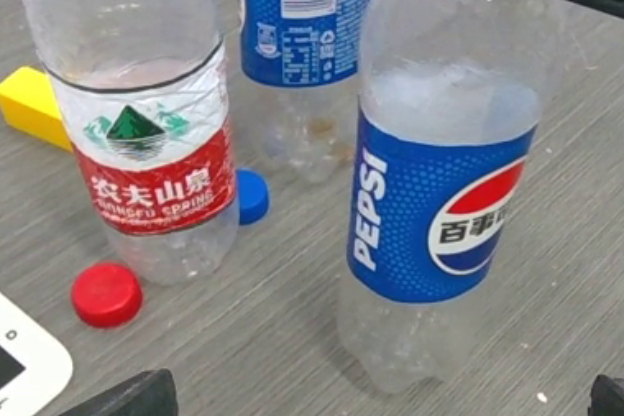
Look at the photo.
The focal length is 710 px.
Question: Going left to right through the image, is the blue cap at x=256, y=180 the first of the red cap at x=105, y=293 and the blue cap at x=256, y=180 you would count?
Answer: No

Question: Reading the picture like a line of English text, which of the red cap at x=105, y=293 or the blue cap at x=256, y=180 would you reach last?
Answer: The blue cap

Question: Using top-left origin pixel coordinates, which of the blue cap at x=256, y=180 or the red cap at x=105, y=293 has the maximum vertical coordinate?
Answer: The red cap

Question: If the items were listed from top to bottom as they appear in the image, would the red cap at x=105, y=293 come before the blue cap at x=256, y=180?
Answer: No

